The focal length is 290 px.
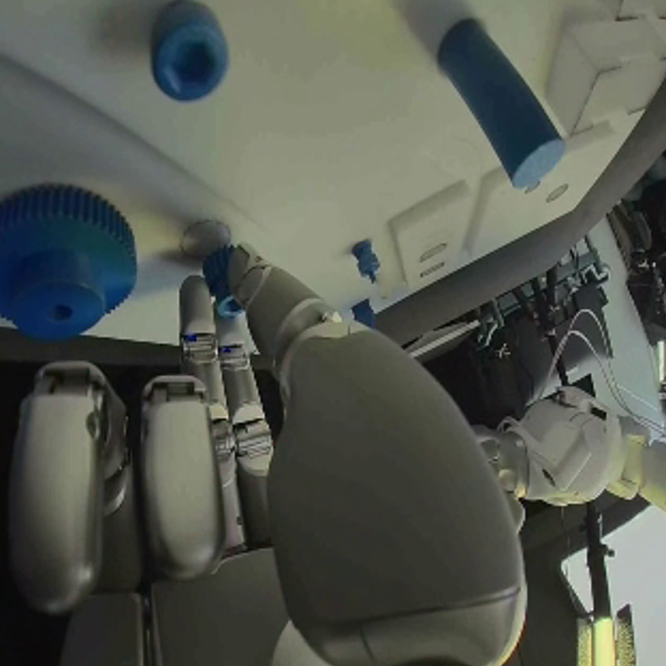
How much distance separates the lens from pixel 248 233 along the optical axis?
5.10 inches

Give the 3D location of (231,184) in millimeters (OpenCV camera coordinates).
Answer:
(-36, -44, 96)

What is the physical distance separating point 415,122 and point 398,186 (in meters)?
0.04

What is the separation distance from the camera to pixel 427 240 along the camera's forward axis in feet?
0.66

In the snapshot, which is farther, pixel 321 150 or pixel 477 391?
pixel 477 391

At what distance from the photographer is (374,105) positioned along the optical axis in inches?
3.66

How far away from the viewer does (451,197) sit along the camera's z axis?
16.5cm

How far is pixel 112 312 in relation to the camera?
0.12m

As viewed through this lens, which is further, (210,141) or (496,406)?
(496,406)

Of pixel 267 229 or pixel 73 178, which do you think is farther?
pixel 267 229

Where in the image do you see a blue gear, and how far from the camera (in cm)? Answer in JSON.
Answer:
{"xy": [54, 257], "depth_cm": 6.2}

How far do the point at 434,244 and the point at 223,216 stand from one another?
0.16 m

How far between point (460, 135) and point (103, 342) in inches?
8.92

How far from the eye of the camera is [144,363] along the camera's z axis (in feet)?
0.65

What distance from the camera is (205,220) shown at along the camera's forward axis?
0.11 m

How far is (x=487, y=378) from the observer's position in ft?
7.15

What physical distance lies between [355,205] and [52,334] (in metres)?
0.15

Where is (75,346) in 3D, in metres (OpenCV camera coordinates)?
(-0.158, 0.002, 0.132)

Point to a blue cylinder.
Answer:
(500, 90)
